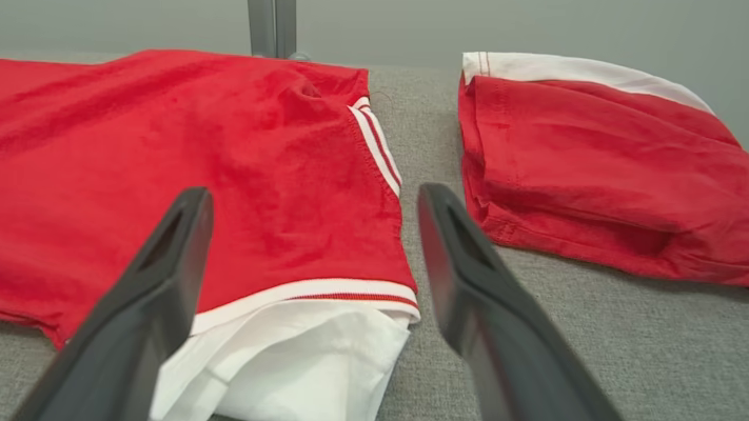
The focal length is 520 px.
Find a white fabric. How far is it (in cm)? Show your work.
Pixel: (528, 67)
Edge pixels: (464, 63), (690, 91)
Apparent size = sqrt((690 - 464)^2 + (91 - 63)^2) = 228 px
True size: about 13.6 cm
Distance from the camera = focal length * true size / apparent size = 520 * 13.6 / 228 = 31.0 cm
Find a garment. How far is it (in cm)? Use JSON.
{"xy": [607, 169], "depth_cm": 27.9}
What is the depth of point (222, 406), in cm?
19.8
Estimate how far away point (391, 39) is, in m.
0.75
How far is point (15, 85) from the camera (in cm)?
39.2
